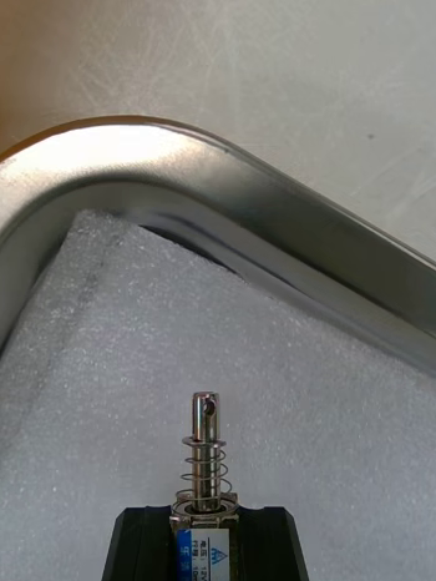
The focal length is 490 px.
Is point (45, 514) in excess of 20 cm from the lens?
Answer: No.
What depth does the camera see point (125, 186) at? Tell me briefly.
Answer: Along the camera's viewing axis, point (125, 186) is 8.8 cm out.
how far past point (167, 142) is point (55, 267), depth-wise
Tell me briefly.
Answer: The camera's distance to point (55, 267) is greater than its distance to point (167, 142) by 2.3 cm.
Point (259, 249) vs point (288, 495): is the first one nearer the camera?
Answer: Yes.
